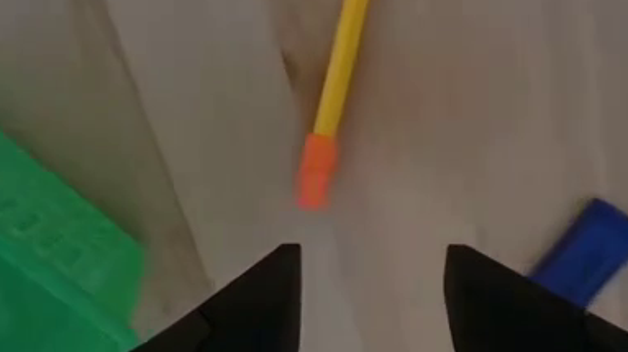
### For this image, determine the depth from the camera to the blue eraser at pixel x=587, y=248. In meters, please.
0.174 m

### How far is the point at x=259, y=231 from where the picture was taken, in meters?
0.182 m

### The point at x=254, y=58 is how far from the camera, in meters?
0.164 m

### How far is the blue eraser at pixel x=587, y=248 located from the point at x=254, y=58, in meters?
0.126 m

